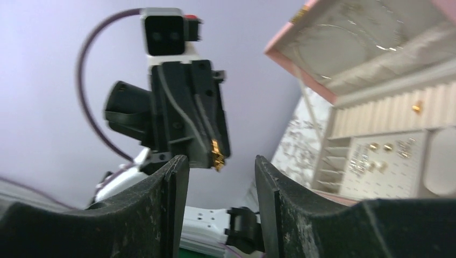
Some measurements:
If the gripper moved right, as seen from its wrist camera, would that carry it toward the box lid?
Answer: yes
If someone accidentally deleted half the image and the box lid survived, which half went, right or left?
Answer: left
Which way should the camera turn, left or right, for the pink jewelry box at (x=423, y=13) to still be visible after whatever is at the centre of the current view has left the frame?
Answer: right
